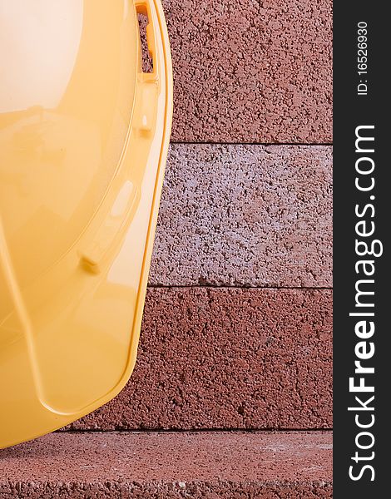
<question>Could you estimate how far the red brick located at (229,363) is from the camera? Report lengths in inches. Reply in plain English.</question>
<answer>The distance from the camera to the red brick located at (229,363) is 15.5 in.</answer>
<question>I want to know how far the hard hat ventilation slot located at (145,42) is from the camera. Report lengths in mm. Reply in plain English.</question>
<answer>In this image, the depth of the hard hat ventilation slot located at (145,42) is roughly 402 mm.</answer>
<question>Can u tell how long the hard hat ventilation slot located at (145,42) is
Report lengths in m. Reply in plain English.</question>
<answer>The maximum extent of the hard hat ventilation slot located at (145,42) is roughly 0.027 m.</answer>
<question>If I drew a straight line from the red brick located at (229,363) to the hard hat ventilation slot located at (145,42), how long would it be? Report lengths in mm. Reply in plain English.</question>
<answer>From the red brick located at (229,363) to the hard hat ventilation slot located at (145,42) it is 140 mm.</answer>
